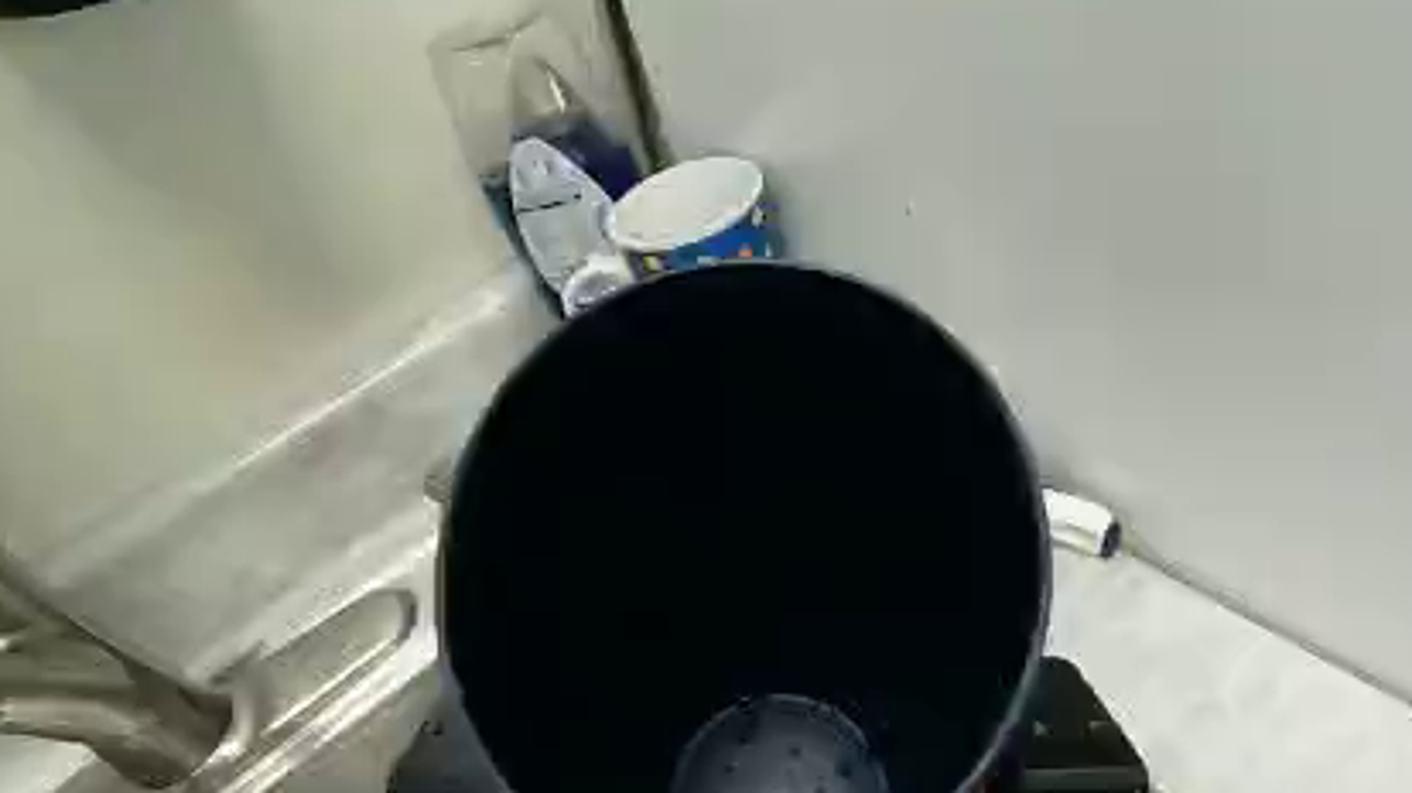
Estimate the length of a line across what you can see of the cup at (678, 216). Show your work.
Physical size ≈ 8.9 cm
Edge pixels: (606, 227), (769, 204)
Size in pixels = sqrt((769 - 606)^2 + (227 - 204)^2) = 165 px
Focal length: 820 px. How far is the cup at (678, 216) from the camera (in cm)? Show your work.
Distance = focal length * physical size / size in pixels = 820 * 8.9 / 165 = 44.2 cm
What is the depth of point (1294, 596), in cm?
33.0
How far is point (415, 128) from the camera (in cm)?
47.3
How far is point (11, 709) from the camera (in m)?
0.31
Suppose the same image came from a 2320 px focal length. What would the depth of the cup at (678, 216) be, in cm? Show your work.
Distance = focal length * physical size / size in pixels = 2320 * 8.9 / 165 = 125.1 cm
